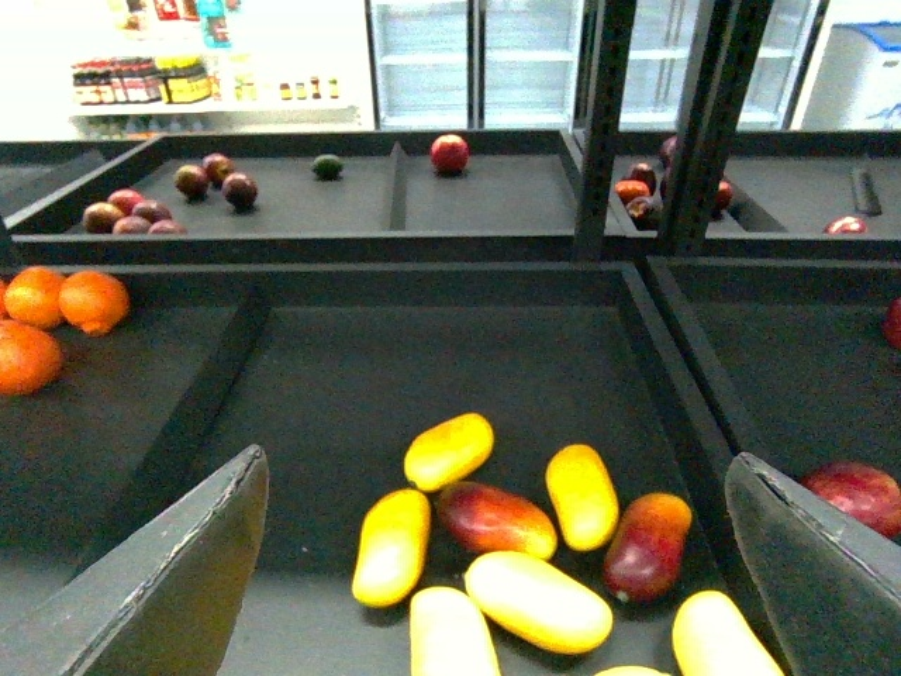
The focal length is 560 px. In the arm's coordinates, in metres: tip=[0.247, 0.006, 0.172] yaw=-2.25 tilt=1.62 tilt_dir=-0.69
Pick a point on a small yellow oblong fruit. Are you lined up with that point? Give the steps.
Small yellow oblong fruit: at (530, 599)
Where the gripper would land if lowered vertically: below the picture
Gap right in the picture: about 0.046 m
Gap up in the picture: about 0.229 m
Picture right, in the arm's axes = (cos(yaw), sin(yaw)) = (cos(-2.25), sin(-2.25)) = (-0.628, -0.778)
Picture up, in the arm's axes = (-sin(yaw), cos(yaw)) = (0.778, -0.628)
Move = gap right * picture right + gap up * picture up = 0.046 * (-0.628, -0.778) + 0.229 * (0.778, -0.628) = (0.149, -0.180) m
Target = tip + move = (0.247, 0.006) + (0.149, -0.180) = (0.396, -0.174) m
Length of the move = sqrt(0.149^2 + (-0.180)^2) = 0.234 m
Lined up (within 0.02 m)? 0.234 >= 0.02, so no
